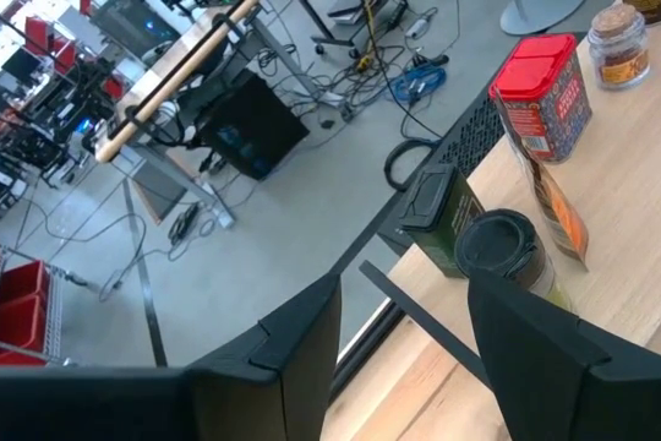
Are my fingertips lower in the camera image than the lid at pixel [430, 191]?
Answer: Yes.
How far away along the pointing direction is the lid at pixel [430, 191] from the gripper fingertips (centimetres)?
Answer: Roughly 18.3 centimetres ahead of the tips.
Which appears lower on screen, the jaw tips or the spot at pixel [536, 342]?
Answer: In the photo, the spot at pixel [536, 342] appears lower than the jaw tips.
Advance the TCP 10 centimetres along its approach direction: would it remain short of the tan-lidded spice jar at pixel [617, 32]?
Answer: yes
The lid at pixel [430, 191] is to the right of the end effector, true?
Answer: yes
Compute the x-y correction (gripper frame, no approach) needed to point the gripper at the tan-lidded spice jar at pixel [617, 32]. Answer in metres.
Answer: Go 0.183 metres right and 0.092 metres up.
